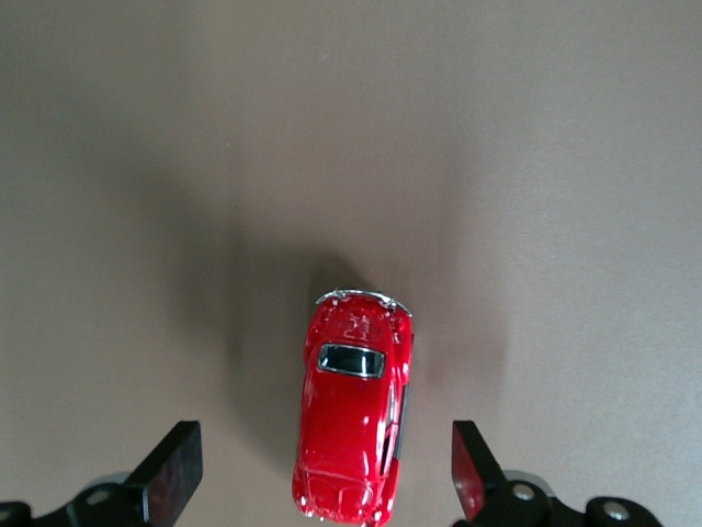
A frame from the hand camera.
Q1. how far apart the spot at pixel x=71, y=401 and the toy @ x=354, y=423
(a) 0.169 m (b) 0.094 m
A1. a

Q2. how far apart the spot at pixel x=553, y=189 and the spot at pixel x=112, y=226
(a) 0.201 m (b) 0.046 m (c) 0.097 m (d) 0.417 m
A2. a

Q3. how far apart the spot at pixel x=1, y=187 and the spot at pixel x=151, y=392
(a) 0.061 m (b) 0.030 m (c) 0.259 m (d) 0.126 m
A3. d

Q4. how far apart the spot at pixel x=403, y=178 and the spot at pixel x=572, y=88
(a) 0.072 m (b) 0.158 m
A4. a

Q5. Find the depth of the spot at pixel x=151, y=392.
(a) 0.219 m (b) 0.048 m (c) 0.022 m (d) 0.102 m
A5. a

